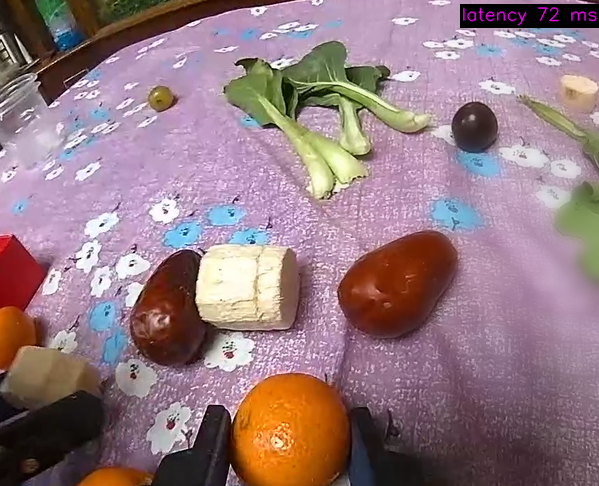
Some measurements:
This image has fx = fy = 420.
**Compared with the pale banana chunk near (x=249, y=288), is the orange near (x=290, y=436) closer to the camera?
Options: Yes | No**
Yes

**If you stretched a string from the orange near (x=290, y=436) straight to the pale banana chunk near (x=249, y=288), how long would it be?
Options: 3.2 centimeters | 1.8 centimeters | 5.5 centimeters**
5.5 centimeters

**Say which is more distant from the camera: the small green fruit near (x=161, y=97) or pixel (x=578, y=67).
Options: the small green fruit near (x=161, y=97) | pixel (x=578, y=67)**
the small green fruit near (x=161, y=97)

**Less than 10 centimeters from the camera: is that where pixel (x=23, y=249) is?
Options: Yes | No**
No

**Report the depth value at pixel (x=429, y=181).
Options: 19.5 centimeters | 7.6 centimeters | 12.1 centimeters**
19.5 centimeters

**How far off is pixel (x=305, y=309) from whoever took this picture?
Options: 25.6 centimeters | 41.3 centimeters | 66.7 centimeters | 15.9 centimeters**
15.9 centimeters

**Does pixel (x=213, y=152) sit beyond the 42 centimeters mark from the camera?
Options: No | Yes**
No

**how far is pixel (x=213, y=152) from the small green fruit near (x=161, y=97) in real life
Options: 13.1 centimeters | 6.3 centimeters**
13.1 centimeters

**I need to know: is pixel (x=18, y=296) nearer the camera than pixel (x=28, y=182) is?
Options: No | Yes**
Yes

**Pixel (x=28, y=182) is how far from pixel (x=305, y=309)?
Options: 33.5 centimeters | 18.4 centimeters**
33.5 centimeters

